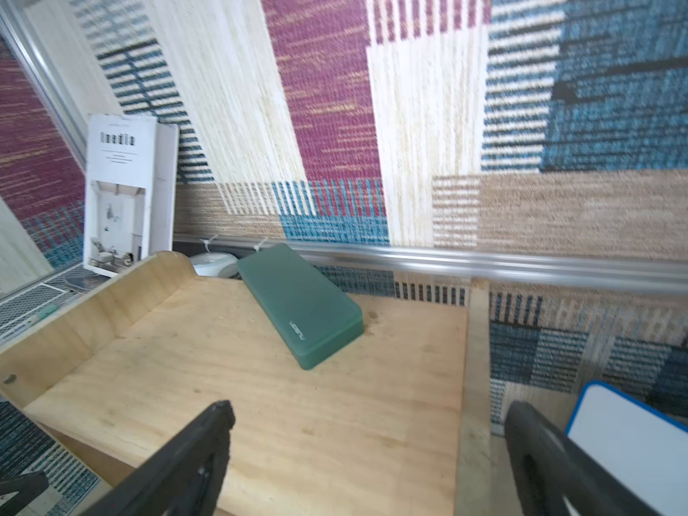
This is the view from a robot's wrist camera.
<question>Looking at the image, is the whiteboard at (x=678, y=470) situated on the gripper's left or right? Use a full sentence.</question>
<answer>To line up with the whiteboard at (x=678, y=470), the gripper must shift right.</answer>
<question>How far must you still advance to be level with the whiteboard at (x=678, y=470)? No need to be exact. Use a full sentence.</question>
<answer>The approach depth from the fingertips to the whiteboard at (x=678, y=470) is about 129 millimetres.</answer>
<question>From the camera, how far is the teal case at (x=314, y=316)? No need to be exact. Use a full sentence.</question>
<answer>Relative to the camera, the teal case at (x=314, y=316) sits at a depth of 278 millimetres.</answer>
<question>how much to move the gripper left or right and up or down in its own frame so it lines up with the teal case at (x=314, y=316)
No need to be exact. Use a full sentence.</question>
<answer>To center the teal case at (x=314, y=316) on the tool axis, the gripper moves 54 millimetres left and 85 millimetres down.</answer>
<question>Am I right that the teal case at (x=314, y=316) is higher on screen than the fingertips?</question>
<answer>Yes.</answer>
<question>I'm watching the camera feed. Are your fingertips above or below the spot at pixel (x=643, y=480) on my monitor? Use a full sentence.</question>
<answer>The fingertips appear above the spot at pixel (x=643, y=480) in the image.</answer>
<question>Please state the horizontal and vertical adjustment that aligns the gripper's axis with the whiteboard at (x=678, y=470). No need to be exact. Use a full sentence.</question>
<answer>Aligning the claw with the whiteboard at (x=678, y=470) in the tool frame takes 342 millimetres right and 254 millimetres down.</answer>
